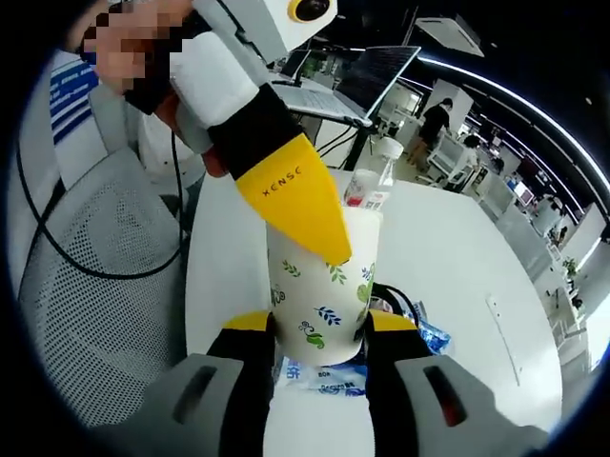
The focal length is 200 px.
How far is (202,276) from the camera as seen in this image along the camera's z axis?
8.53 inches

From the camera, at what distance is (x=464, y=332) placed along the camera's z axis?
0.250 meters

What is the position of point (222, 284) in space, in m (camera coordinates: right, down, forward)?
(-0.113, 0.076, 0.220)

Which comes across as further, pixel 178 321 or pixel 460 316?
pixel 460 316

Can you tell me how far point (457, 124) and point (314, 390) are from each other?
5751 mm

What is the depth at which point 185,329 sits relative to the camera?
0.580 ft

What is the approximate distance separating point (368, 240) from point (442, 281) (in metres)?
0.349

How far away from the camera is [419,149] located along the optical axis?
9.783 ft

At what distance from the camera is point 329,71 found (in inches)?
149.83

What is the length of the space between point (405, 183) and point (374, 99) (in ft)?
1.041

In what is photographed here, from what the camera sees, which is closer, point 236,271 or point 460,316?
point 236,271

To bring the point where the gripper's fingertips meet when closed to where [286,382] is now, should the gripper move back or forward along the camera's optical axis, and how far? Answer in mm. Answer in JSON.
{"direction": "forward", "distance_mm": 22}

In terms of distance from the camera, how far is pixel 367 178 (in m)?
0.261

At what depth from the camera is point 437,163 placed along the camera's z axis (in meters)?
2.424

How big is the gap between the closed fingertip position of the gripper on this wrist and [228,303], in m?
0.142

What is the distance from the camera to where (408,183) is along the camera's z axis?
62.0 centimetres

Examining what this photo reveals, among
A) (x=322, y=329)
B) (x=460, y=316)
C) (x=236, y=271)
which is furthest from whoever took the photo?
(x=460, y=316)

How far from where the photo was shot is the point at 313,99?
18.58 inches

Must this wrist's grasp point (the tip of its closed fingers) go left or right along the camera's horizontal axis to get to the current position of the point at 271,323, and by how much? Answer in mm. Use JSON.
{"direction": "left", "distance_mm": 34}

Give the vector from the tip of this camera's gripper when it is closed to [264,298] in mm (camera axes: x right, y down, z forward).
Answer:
(-72, 36, 98)

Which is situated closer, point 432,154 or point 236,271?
point 236,271

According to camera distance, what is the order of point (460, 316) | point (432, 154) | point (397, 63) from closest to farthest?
point (460, 316), point (397, 63), point (432, 154)

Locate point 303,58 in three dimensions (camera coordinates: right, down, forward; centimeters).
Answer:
(-6.7, -100.0, 92.4)

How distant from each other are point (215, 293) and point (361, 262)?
0.635 ft

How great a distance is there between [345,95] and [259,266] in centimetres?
55.7

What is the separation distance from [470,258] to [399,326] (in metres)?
0.518

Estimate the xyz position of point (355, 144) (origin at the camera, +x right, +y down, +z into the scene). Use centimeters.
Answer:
(13.4, -25.9, 62.2)
